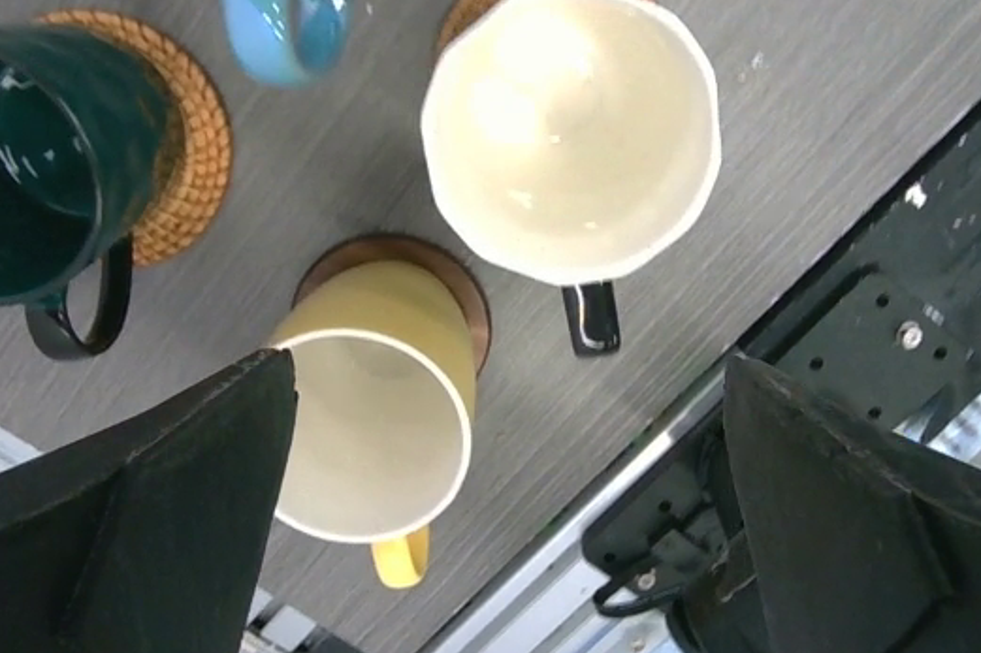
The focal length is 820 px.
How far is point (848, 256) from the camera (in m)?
0.361
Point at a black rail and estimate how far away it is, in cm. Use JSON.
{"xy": [929, 281], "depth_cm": 36.5}
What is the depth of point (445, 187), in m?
0.225
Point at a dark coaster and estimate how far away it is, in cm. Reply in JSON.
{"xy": [424, 262], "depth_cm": 35.6}
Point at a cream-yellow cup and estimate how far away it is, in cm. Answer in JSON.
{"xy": [371, 414], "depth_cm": 32.0}
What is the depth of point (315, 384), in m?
0.314
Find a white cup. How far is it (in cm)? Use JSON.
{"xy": [569, 130], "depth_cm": 32.6}
